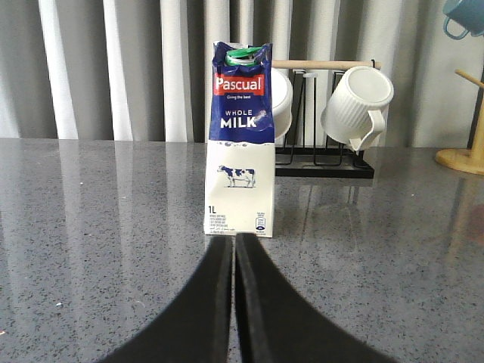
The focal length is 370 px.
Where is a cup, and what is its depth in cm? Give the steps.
Pixel: (352, 117)
Endpoints: (341, 142), (379, 72)
Apparent span = √((379 − 341)² + (142 − 72)²) = 80 px
Physical span ≈ 11.8 cm
Depth = focal length × physical span / apparent span = 370 × 11.8 / 80 = 54.6 cm
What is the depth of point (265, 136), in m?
0.366
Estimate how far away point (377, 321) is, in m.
0.289
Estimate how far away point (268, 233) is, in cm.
40.3
